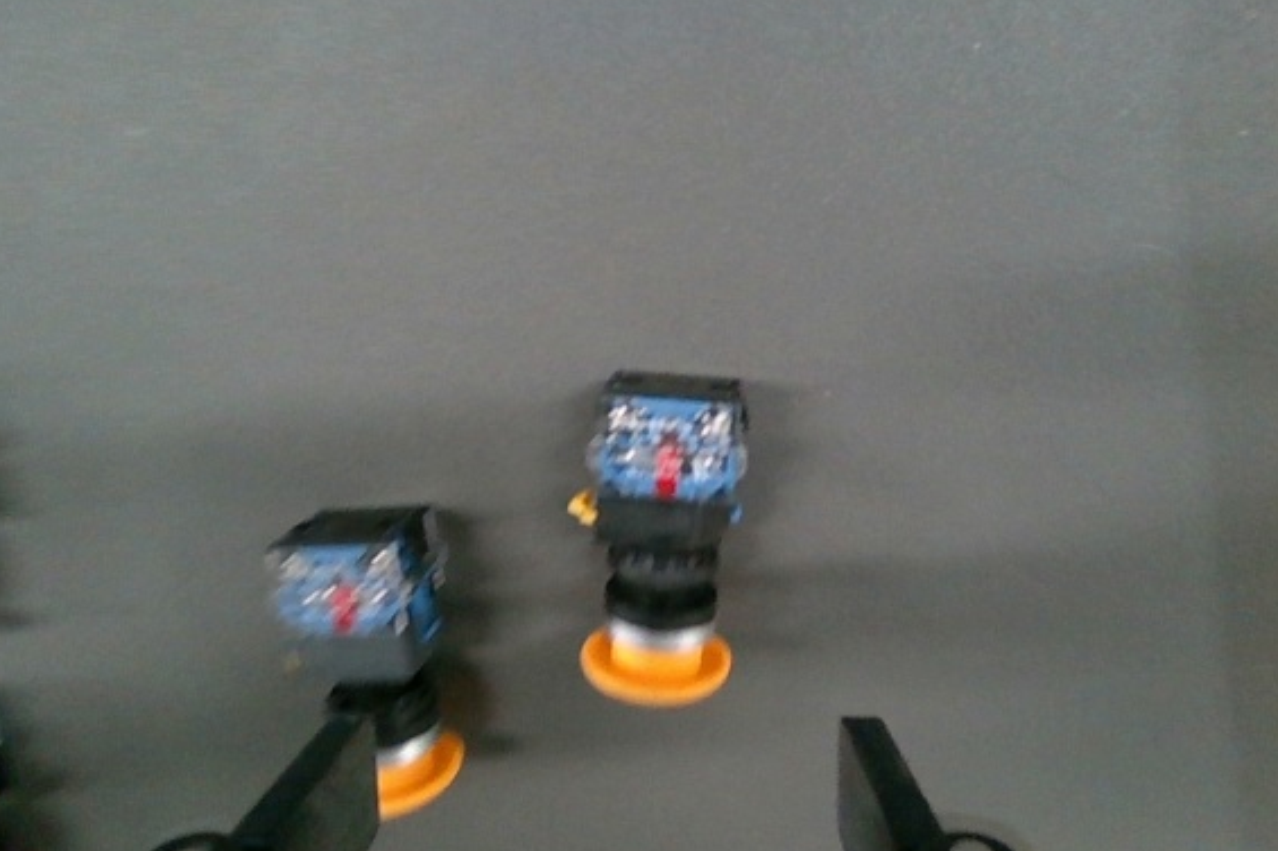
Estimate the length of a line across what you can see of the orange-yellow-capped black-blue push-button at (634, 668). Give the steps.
True size: about 3.7 cm
Edge pixels: (581, 665), (726, 674)
Size in the image = sqrt((726 - 581)^2 + (674 - 665)^2) = 145 px
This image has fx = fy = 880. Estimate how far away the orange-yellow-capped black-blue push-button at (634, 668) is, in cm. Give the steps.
Distance from the camera = focal length * true size / size in the image = 880 * 3.7 / 145 = 22.5 cm
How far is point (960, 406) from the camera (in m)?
0.223
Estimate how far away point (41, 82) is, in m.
0.217
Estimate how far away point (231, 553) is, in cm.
25.4
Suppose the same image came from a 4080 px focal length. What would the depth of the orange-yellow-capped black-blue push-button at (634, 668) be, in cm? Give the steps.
Distance from the camera = focal length * true size / size in the image = 4080 * 3.7 / 145 = 104.1 cm
